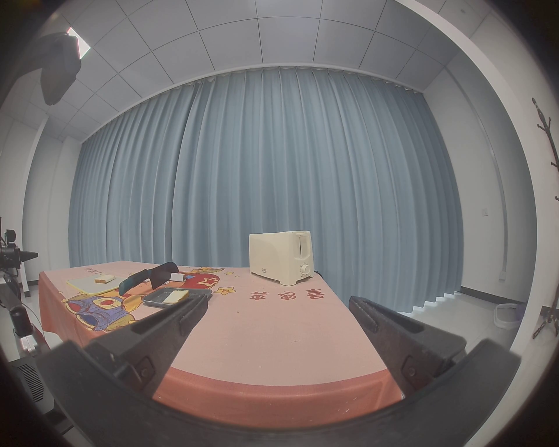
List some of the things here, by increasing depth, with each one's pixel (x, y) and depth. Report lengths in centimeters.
- dark plastic tray: [155, 299]; 27.6 cm
- cream toaster: [286, 257]; 42.9 cm
- blue curtain: [185, 175]; 121.0 cm

